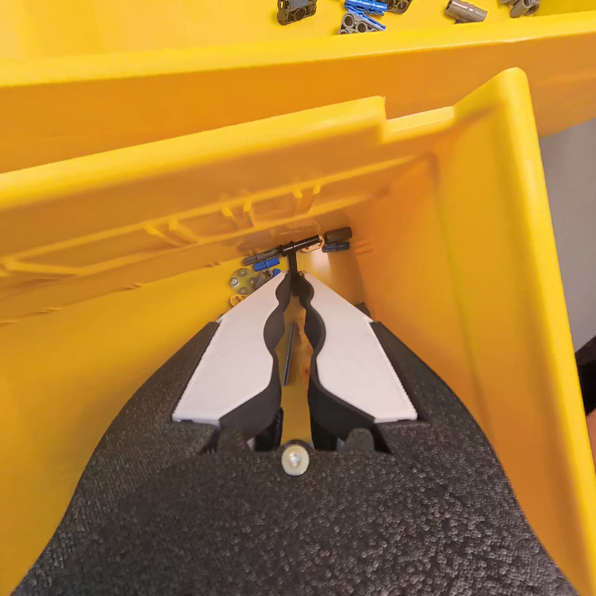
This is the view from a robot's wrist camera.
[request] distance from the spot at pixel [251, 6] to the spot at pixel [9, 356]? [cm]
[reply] 23.4 cm
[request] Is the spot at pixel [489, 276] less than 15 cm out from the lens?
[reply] yes
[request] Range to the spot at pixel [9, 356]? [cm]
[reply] 13.7 cm
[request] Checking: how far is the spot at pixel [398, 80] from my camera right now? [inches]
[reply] 2.5 in
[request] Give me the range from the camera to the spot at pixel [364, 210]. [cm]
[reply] 13.0 cm
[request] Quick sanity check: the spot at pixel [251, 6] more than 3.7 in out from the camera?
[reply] yes
